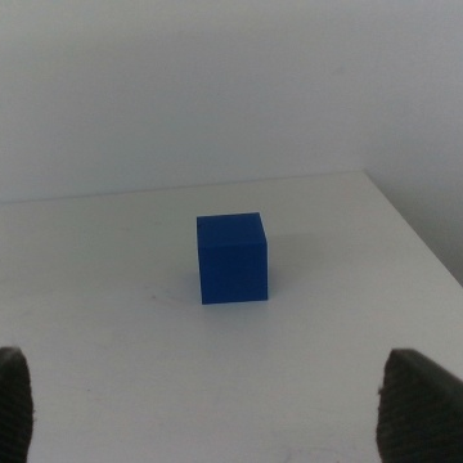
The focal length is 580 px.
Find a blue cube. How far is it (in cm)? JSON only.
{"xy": [232, 242], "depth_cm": 43.0}
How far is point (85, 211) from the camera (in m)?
0.628
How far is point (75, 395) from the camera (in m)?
0.369
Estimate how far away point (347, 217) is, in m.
0.569
